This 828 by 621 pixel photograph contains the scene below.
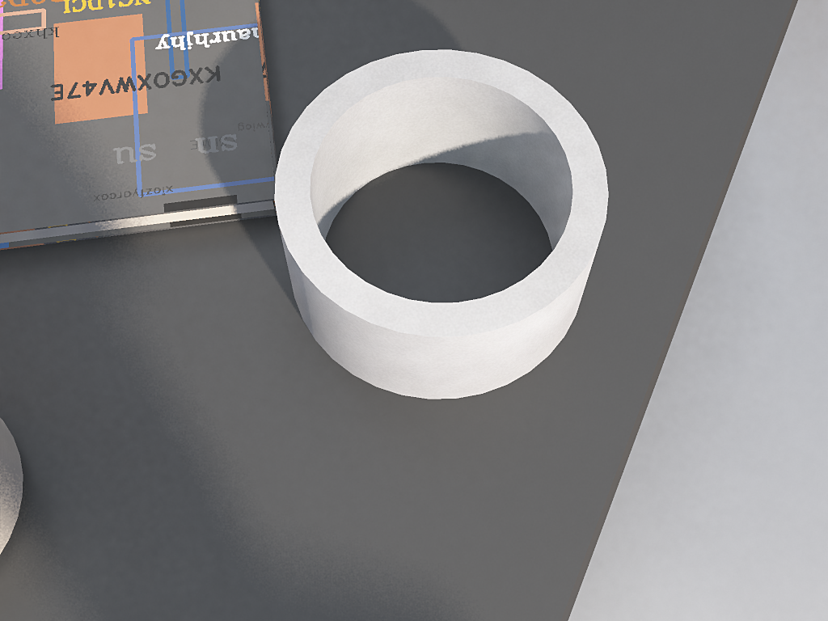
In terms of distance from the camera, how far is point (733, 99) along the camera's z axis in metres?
0.397

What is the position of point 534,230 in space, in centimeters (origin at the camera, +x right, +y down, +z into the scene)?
(4.0, -2.7, 37.4)

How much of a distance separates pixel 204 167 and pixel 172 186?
12mm

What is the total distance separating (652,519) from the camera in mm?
963

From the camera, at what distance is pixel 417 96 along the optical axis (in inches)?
13.77

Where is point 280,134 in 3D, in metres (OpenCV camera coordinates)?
(-0.046, -0.061, 0.390)

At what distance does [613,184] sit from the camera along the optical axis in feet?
1.253

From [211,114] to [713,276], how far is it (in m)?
0.767

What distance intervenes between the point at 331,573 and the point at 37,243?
14.6 centimetres

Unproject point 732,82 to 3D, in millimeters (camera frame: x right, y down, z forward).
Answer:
(113, -81, 400)

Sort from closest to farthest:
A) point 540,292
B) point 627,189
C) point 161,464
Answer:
point 540,292 → point 161,464 → point 627,189

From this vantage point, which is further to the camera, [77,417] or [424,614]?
[77,417]

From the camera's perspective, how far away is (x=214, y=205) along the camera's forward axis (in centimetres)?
36.5

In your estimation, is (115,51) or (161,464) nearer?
(161,464)

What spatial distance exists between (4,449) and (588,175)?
185mm

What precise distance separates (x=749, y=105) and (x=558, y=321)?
0.124 meters

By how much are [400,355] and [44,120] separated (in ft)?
0.504

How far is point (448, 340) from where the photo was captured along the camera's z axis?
308 mm

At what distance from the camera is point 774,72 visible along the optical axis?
116.0 cm

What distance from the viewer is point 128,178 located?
36.9cm

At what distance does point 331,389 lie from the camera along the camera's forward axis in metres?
0.350

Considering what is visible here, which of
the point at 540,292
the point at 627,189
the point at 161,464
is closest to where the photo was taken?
the point at 540,292

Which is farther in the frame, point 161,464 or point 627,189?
point 627,189
